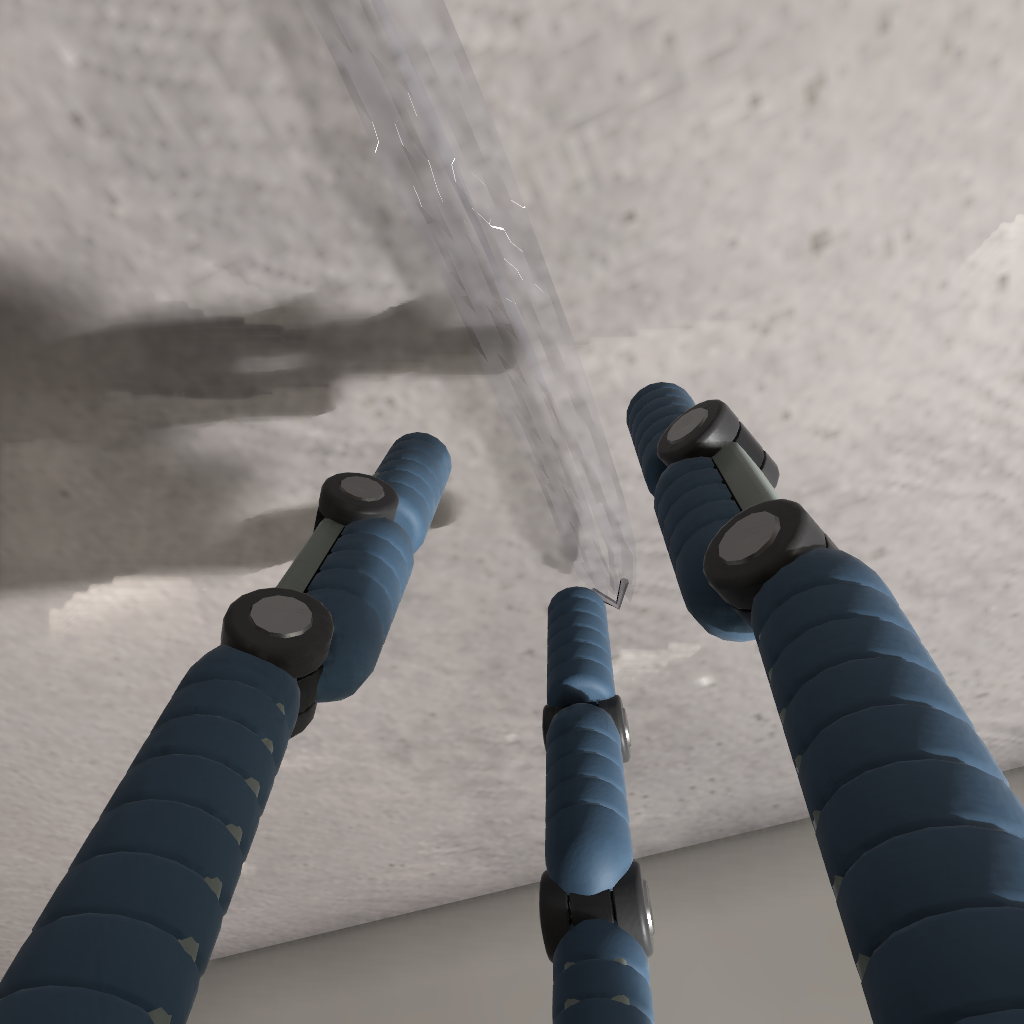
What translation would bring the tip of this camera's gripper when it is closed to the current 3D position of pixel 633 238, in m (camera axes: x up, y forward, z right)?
(0.081, 0.036, 0.026)

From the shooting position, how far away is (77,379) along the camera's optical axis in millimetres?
225

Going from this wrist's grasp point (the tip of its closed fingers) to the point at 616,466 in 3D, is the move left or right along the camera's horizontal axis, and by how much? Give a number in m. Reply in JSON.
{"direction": "right", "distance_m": 0.028}

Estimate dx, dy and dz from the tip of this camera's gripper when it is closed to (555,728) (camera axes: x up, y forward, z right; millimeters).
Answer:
(-43, -19, 0)

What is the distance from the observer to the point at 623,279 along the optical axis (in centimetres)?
20.9

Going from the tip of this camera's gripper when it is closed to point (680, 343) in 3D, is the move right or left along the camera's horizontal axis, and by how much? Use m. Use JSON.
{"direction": "right", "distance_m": 0.044}

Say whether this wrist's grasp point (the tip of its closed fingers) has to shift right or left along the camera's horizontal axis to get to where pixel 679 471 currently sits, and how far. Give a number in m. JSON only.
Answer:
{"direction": "right", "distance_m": 0.019}

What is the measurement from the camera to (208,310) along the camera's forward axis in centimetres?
21.3

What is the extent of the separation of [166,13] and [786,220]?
0.552 ft

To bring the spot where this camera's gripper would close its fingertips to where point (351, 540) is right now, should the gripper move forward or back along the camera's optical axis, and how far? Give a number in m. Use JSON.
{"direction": "back", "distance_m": 0.044}

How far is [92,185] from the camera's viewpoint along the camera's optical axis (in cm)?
19.2

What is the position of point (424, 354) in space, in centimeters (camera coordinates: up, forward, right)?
(5.0, 22.2, -2.8)

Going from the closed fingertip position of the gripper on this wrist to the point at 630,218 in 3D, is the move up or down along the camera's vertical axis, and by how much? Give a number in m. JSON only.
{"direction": "up", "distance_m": 0.086}

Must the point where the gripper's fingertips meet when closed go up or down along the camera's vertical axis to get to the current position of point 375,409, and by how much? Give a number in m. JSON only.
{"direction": "up", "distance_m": 0.037}

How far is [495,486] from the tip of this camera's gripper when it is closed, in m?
0.09

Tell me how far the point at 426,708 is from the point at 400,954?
7.93 inches

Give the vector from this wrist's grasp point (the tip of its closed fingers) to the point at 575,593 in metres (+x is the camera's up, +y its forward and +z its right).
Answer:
(-0.019, 0.019, 0.008)

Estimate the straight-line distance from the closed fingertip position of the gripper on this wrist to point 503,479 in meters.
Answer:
0.09

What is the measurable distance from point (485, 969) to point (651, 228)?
0.39 metres

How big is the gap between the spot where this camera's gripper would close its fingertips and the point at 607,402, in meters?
0.08
